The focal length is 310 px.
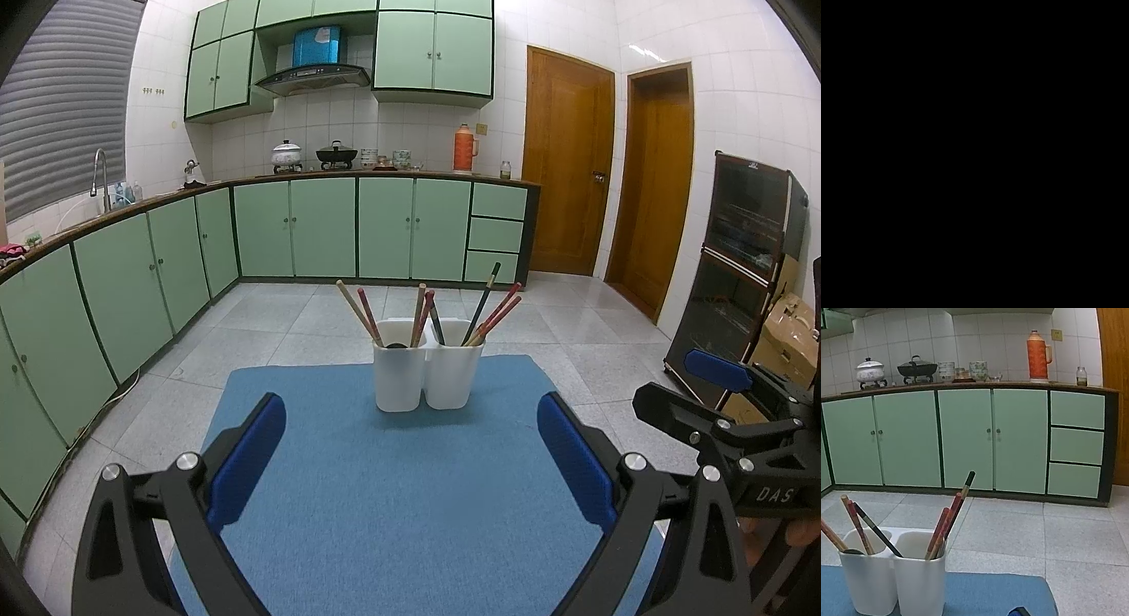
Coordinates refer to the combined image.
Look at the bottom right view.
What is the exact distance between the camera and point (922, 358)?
8.272ft

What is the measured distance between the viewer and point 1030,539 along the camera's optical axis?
1.657m

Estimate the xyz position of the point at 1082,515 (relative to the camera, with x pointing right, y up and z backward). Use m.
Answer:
(0.733, -0.316, -1.950)

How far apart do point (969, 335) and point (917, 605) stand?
2372 millimetres

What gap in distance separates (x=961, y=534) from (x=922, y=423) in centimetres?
84.5

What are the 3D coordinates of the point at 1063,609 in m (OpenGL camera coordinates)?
(0.396, -0.561, -1.127)

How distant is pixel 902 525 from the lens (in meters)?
1.794

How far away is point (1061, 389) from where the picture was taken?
1897 mm

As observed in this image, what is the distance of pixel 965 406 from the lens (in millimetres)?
2031

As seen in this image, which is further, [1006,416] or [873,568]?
[1006,416]

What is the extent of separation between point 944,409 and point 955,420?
0.103m

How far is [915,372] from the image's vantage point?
223.8 centimetres

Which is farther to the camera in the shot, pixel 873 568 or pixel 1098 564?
pixel 1098 564

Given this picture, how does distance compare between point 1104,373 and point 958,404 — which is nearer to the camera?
point 958,404

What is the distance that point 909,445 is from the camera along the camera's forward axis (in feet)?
7.154

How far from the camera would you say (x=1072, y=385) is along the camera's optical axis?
1890 millimetres

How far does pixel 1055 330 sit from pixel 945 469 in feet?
4.787
